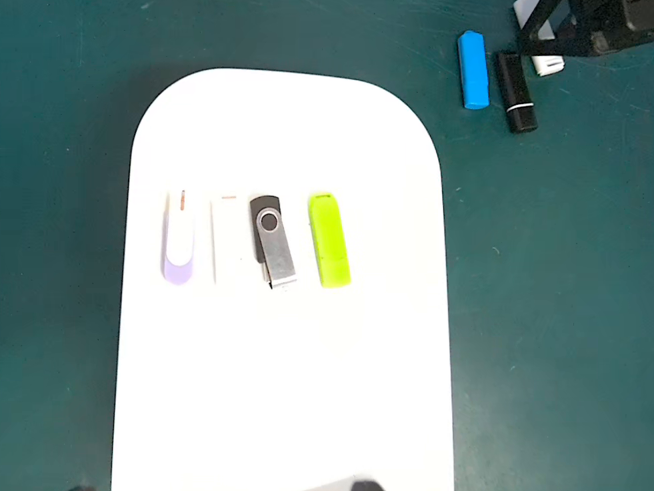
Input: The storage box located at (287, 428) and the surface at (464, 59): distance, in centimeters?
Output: Around 26.6 centimeters.
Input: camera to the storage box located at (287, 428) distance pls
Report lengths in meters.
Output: Around 0.279 meters.
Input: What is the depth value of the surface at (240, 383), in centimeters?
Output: Around 27.2 centimeters.
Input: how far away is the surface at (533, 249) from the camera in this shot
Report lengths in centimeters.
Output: Around 34.8 centimeters.
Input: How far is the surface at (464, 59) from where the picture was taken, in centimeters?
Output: Around 34.2 centimeters.
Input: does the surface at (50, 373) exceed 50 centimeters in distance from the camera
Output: Nope.
